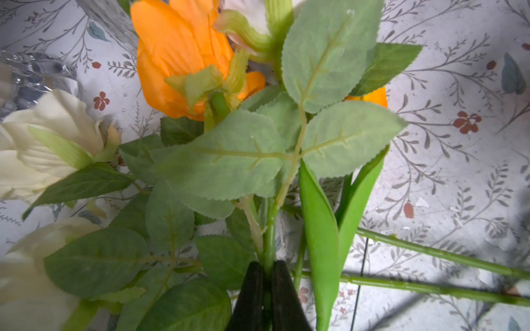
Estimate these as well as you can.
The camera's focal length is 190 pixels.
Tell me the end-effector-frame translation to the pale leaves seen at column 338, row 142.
Right 37 millimetres, up 56 millimetres, forward 25 millimetres.
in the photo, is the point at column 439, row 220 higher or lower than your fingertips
Higher.
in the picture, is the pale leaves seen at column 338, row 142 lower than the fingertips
No.
